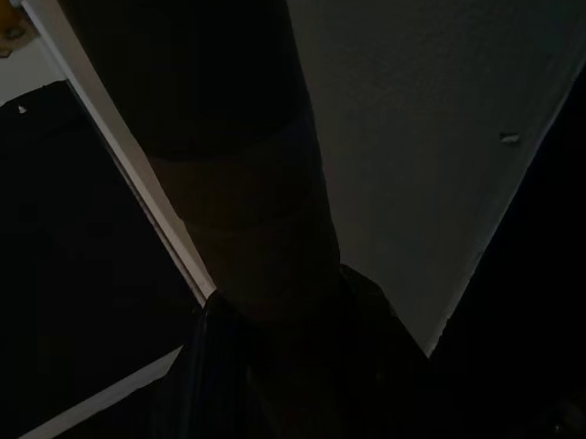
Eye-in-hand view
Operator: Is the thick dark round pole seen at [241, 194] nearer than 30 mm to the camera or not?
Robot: no
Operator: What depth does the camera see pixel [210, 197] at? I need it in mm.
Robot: 64 mm
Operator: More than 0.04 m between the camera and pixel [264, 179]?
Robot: yes
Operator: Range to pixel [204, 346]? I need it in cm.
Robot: 7.1 cm
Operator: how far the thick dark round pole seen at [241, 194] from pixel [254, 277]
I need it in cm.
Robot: 1.5 cm
